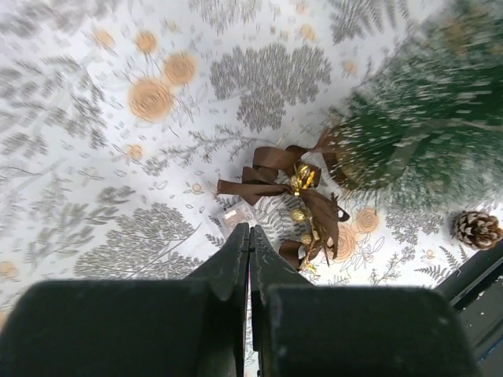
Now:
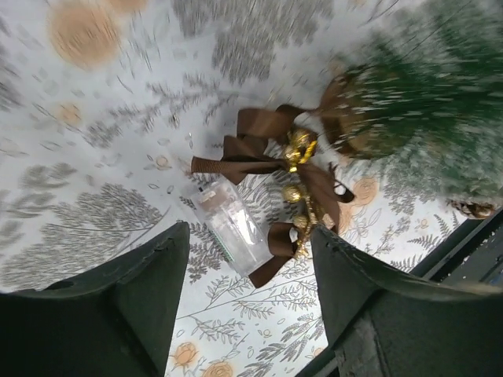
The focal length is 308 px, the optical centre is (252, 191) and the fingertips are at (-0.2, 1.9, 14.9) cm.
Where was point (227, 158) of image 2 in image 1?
[244, 182]
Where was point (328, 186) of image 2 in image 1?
[328, 209]
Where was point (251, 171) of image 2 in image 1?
[263, 194]
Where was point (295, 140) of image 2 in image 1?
[299, 172]
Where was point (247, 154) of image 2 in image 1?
[259, 179]
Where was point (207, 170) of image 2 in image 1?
[229, 192]
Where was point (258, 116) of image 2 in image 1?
[270, 152]
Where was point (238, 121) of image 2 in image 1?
[254, 156]
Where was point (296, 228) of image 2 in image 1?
[303, 245]
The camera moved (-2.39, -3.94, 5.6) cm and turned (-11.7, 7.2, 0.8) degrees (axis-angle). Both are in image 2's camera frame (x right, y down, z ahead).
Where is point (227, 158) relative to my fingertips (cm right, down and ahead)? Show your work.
Match in image 1: (244, 182)
Lens distortion: small
Corrected for the turn = (244, 182) rotated by (11.7, -7.2, -0.8) degrees = (203, 118)
Disparity in y = 118 − 158 = -40 px
Pixels from centre = 118 − 191 = -73 px
Depth = (focal length × move down − pixels from centre × move ahead) / disparity = (308 × (-3.94) − (-73) × 5.6) / (-40) = (-1213.52 − (-408.8)) / (-40) = -804.72 / (-40) = 20.1 cm
Right of the camera = (x − centre x) × depth / focal length = (227 − 252) × 20.1 / 308 = -1.6 cm
Down from the camera = (y − centre y) × depth / focal length = (158 − 191) × 20.1 / 308 = -2.2 cm
From the fingertips = (right, down, depth) − fingertips = (-1.6, -2.2, 20.1) − (-0.2, 1.9, 14.9) = (-1.4, -4.1, 5.2) cm
Is that point where the fingertips would close? no
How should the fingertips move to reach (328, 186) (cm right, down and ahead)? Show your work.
Match in image 1: (328, 209)
Lens distortion: small
Corrected for the turn = (328, 209) rotated by (11.7, -7.2, -0.8) degrees = (288, 145)
Disparity in y = 145 − 186 = -41 px
Pixels from centre = 145 − 191 = -46 px
Depth = (focal length × move down − pixels from centre × move ahead) / disparity = (308 × (-3.94) − (-46) × 5.6) / (-41) = (-1213.52 − (-257.6)) / (-41) = -955.92 / (-41) = 23.3 cm
Right of the camera = (x − centre x) × depth / focal length = (328 − 252) × 23.3 / 308 = 5.7 cm
Down from the camera = (y − centre y) × depth / focal length = (186 − 191) × 23.3 / 308 = -0.4 cm
From the fingertips = (right, down, depth) − fingertips = (5.7, -0.4, 23.3) − (-0.2, 1.9, 14.9) = (5.9, -2.3, 8.4) cm
Is that point where the fingertips would close? no
